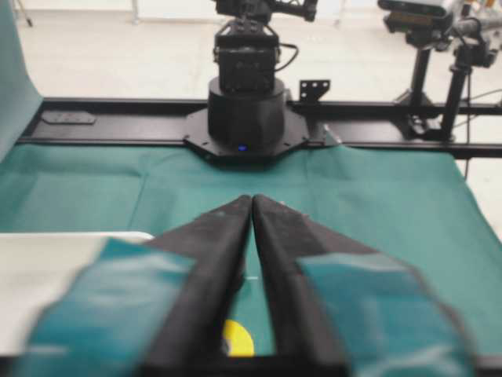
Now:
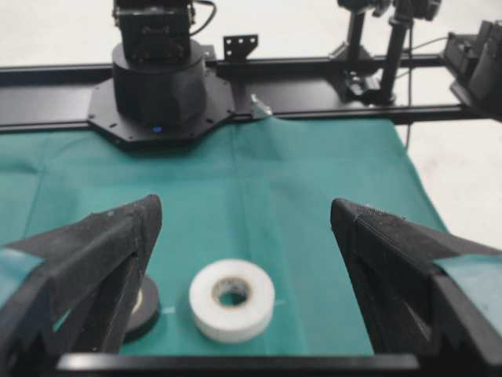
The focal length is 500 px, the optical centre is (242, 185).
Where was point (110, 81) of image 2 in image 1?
[204, 110]
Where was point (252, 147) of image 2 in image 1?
[324, 168]
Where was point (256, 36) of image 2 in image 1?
[328, 81]
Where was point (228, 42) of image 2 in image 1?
[304, 85]
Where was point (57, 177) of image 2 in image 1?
[158, 180]
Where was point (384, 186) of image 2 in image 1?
[442, 205]
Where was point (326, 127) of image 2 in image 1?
[390, 156]
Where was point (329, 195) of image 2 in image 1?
[391, 208]
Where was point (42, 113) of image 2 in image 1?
[144, 133]
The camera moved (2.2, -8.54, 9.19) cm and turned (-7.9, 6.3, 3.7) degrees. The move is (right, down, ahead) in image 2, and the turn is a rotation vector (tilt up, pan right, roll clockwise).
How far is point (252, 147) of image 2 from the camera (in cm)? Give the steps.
Same point in image 1: (324, 168)
Lens distortion: small
Without the rotation = (324, 168) rotated by (7.9, -6.3, -3.7) degrees = (266, 95)
Shift in y = 95 - 147 = -52 px
Pixels from centre = 95 - 185 = -90 px
Depth = (focal length * move down - pixels from centre * move ahead) / shift = (500 * (-8.54) - (-90) * 9.19) / (-52) = (-4270 - (-827.1)) / (-52) = -3442.9 / (-52) = 66.2 cm
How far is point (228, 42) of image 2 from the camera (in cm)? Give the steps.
Same point in image 1: (304, 85)
Lens distortion: small
Without the rotation = (304, 85) rotated by (7.9, -6.3, -3.7) degrees = (241, 10)
Shift in y = 10 - 42 = -32 px
Pixels from centre = 10 - 185 = -175 px
Depth = (focal length * move down - pixels from centre * move ahead) / shift = (500 * (-8.54) - (-175) * 9.19) / (-32) = (-4270 - (-1608.25)) / (-32) = -2661.75 / (-32) = 83.2 cm
